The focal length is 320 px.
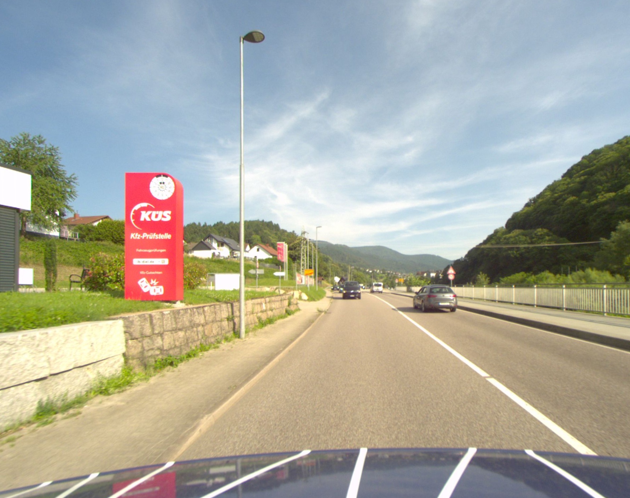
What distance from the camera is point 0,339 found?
13.7 feet

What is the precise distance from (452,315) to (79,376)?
48.1ft

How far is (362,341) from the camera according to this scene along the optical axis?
9.11 metres

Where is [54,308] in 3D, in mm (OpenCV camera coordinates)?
(-4722, 1169, 6723)

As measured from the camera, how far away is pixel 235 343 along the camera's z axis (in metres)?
8.61

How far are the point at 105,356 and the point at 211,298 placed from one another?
614 centimetres

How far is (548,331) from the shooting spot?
8.71 m

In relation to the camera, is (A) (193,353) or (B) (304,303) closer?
(A) (193,353)

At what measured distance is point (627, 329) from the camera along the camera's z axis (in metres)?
7.74

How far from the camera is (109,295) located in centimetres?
1010

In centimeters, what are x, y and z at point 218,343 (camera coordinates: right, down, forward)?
(-226, 232, 808)

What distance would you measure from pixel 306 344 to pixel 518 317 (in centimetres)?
876

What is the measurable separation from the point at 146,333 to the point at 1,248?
6.31m

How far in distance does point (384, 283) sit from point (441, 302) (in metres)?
43.2

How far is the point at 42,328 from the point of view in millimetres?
4742

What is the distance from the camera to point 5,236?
9562 mm

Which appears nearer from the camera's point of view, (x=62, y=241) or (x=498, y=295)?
(x=498, y=295)

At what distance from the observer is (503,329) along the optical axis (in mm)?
9996

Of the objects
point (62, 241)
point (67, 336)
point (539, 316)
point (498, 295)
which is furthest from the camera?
point (62, 241)

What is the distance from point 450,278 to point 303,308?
1774 centimetres

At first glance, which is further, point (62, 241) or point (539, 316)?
point (62, 241)

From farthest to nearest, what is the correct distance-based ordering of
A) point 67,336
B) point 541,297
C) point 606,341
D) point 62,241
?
point 62,241 → point 541,297 → point 606,341 → point 67,336

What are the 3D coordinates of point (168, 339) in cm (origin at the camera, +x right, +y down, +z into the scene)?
(-262, 171, 629)
